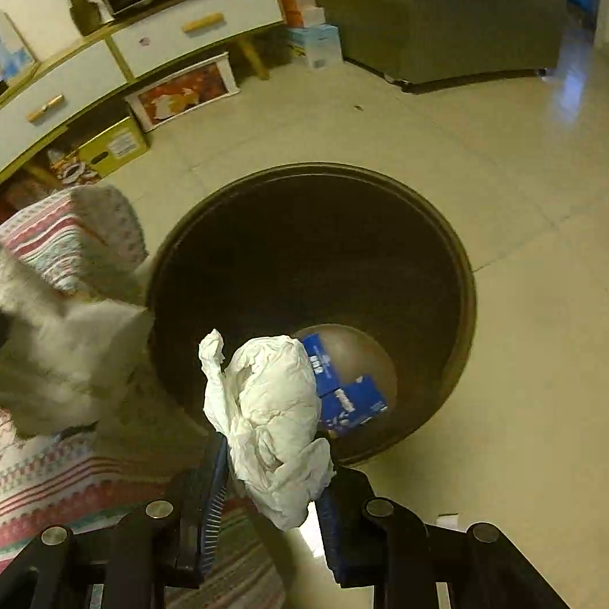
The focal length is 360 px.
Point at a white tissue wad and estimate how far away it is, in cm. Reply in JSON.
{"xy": [262, 403], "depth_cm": 11.0}
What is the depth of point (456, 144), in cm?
63.3
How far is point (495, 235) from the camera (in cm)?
52.9
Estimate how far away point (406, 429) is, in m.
0.204
